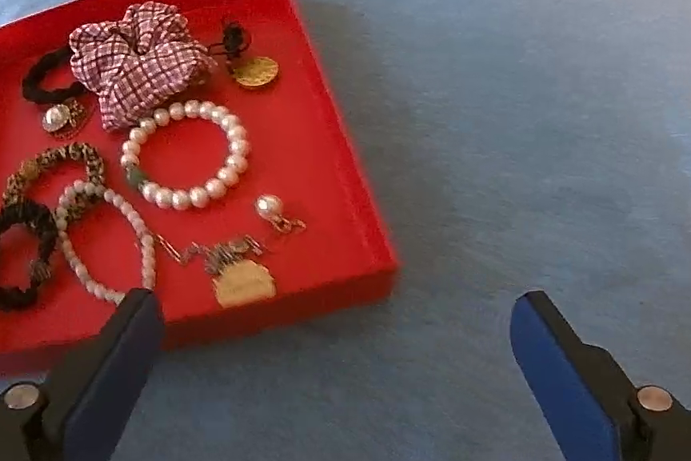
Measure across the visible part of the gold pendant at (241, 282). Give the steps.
Physical size: about 2.6 cm
Endpoints: (214, 290), (271, 275)
Apparent size = sqrt((271 - 214)^2 + (290 - 275)^2) = 59 px
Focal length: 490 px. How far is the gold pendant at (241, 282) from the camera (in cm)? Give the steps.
Distance = focal length * physical size / apparent size = 490 * 2.6 / 59 = 21.6 cm
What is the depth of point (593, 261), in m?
0.207
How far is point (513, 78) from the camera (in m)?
0.281
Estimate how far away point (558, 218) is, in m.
0.222
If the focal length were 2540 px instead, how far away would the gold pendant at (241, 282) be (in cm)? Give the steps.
Distance = focal length * physical size / apparent size = 2540 * 2.6 / 59 = 111.9 cm
